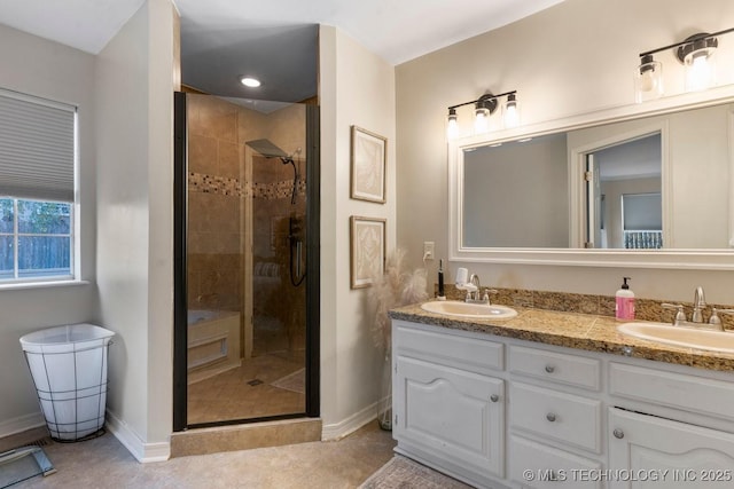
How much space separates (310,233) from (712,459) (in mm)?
2012

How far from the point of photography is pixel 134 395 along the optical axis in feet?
6.72

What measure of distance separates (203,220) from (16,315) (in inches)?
54.3

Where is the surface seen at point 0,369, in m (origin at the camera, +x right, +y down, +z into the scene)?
(-2.29, 0.78, 2.20)

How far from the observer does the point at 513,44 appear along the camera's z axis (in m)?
2.15

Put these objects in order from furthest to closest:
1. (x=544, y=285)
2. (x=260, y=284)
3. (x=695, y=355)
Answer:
(x=260, y=284)
(x=544, y=285)
(x=695, y=355)

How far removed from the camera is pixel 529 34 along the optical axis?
2.10m

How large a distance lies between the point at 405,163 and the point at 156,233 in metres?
1.70

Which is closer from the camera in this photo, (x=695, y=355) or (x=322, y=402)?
(x=695, y=355)

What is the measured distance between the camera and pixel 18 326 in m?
2.25

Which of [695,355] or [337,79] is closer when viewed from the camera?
[695,355]

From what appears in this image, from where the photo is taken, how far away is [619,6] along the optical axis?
1.81m

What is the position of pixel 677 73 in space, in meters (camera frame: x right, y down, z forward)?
(1.48, -0.82, 1.68)

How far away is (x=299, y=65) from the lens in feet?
9.18

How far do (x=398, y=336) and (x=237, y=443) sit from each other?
1.14 meters

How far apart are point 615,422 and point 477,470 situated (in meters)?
0.68

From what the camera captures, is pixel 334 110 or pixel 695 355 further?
pixel 334 110

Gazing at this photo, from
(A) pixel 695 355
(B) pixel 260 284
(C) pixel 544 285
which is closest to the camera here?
(A) pixel 695 355

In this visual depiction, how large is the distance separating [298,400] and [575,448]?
1.53m

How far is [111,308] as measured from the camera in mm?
2314

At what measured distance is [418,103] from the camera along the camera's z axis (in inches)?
101

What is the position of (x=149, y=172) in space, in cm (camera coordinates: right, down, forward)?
(-120, -40, 194)

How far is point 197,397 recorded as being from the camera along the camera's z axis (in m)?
2.11
